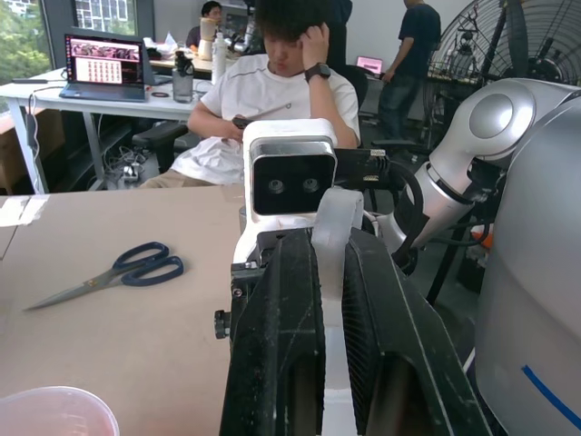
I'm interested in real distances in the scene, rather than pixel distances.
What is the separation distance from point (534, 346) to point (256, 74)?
1112mm

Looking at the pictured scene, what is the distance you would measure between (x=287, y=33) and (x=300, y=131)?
0.92 meters

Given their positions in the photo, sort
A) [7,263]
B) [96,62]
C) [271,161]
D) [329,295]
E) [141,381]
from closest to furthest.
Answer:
[329,295]
[271,161]
[141,381]
[7,263]
[96,62]

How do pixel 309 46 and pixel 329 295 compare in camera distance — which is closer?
pixel 329 295

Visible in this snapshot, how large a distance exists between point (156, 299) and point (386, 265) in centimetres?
37.6

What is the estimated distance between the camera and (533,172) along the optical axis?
0.827 ft

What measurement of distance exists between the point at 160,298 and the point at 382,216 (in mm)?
261

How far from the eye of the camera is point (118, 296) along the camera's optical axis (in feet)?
1.30

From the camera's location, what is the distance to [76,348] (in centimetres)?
33.0

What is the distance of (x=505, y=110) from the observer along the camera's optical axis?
275 mm

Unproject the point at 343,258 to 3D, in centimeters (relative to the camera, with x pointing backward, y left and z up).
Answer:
(-8.9, -1.2, -1.0)

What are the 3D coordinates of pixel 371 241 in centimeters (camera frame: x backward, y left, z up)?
(-8.7, -1.9, -0.5)

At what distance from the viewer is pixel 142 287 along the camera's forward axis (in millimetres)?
414

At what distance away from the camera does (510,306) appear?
274mm

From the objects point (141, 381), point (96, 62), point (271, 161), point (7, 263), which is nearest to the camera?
point (271, 161)

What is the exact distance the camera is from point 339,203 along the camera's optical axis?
0.327 ft

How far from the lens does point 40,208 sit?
20.12 inches

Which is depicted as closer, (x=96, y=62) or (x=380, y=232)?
(x=380, y=232)

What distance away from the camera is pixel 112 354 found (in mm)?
330

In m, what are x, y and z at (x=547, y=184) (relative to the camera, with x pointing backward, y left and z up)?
(-0.240, -0.170, 0.023)

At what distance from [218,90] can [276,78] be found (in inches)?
8.93

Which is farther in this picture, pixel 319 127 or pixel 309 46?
pixel 309 46

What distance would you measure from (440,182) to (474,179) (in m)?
0.03
